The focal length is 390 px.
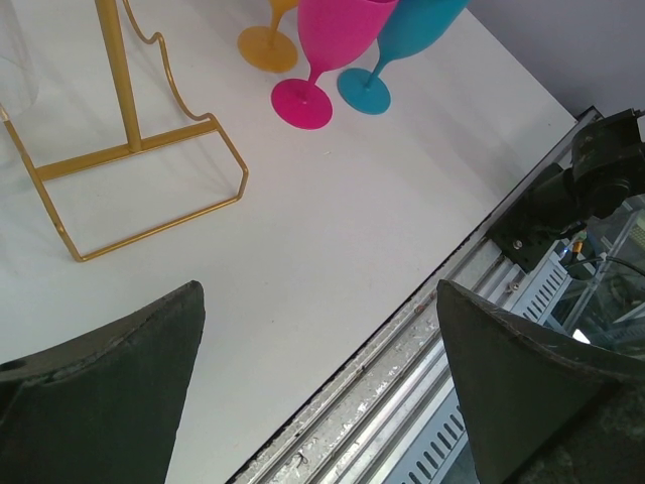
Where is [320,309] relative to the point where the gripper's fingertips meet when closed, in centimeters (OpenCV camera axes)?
(-0.2, 4.4, 21.9)

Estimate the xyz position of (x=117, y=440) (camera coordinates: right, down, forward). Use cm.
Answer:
(-4.6, 4.4, 8.6)

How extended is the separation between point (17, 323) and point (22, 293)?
2.2cm

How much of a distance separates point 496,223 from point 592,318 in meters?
0.935

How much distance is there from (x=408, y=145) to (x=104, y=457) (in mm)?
471

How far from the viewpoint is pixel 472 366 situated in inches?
4.52

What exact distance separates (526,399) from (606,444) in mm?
22

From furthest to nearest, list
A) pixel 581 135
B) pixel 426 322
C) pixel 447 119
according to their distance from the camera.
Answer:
pixel 447 119 → pixel 581 135 → pixel 426 322

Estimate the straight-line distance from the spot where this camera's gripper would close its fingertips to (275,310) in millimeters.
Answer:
213

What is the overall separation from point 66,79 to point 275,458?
1.297ft

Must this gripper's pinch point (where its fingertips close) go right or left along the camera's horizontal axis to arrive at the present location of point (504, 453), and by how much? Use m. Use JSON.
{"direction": "right", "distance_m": 0.046}

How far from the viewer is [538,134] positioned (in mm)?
602

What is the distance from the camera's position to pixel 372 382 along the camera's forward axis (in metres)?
0.357

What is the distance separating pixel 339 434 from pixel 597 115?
694 mm

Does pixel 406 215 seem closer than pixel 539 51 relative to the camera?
Yes

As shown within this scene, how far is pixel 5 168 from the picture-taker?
324mm

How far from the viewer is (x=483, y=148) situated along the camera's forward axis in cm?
54.2

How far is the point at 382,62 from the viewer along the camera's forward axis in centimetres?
45.6

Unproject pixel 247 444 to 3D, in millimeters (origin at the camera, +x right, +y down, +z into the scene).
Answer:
(-61, 157, 303)

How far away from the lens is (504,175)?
1.756 feet

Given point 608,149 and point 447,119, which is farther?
point 447,119

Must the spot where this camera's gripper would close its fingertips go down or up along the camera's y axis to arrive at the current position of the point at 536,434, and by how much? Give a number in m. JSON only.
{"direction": "down", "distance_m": 0.021}

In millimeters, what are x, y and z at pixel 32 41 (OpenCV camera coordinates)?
(-285, -195, 378)

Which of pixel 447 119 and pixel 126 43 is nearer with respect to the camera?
pixel 126 43

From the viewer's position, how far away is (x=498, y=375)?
9.7 cm

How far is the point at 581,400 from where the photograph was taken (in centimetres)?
6.6

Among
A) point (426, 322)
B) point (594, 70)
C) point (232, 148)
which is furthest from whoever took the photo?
point (594, 70)
